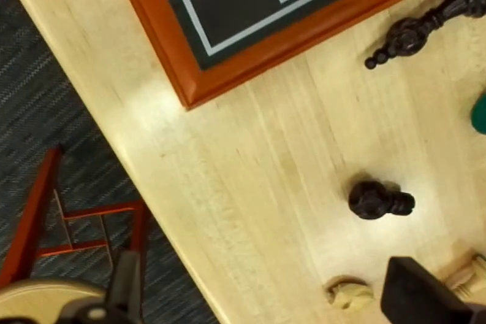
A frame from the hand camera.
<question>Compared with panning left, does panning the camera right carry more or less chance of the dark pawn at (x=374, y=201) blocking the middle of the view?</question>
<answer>more</answer>
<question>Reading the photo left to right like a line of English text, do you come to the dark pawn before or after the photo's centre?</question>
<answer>after</answer>
